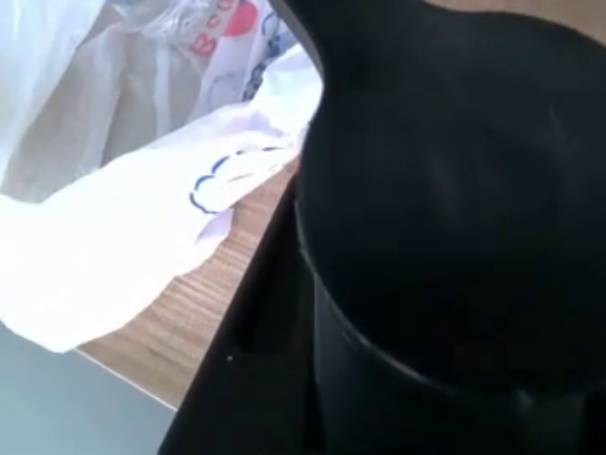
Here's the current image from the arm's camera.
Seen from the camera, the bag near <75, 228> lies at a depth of 10.3 inches.
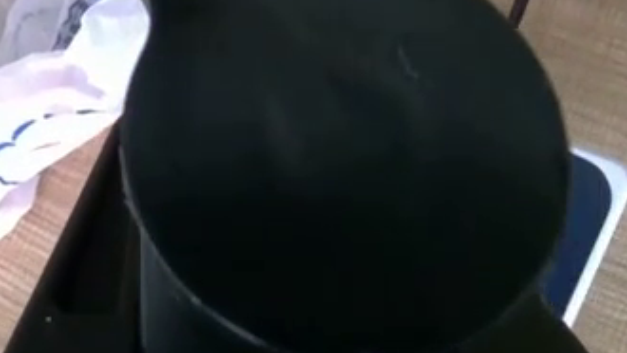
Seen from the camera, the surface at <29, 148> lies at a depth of 8.1 inches.
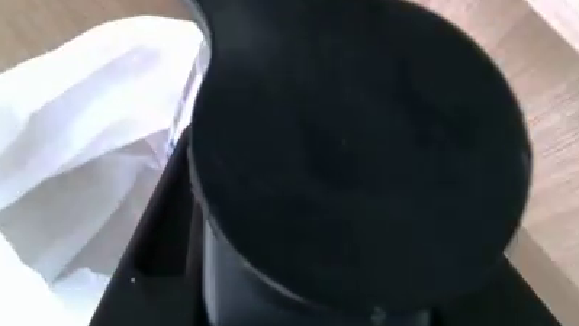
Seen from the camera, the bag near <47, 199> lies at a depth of 13.1 inches.
